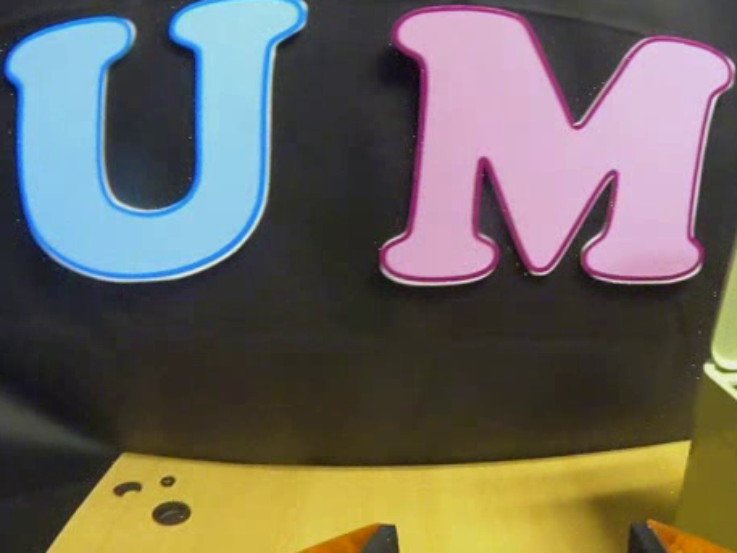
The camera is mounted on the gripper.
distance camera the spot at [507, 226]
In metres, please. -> 0.502 m
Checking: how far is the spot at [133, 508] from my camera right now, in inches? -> 22.9 in
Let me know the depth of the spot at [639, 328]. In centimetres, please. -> 54.1 cm
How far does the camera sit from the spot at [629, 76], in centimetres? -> 44.8 cm
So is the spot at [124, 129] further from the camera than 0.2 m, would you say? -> yes
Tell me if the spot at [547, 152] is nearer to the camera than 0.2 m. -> no
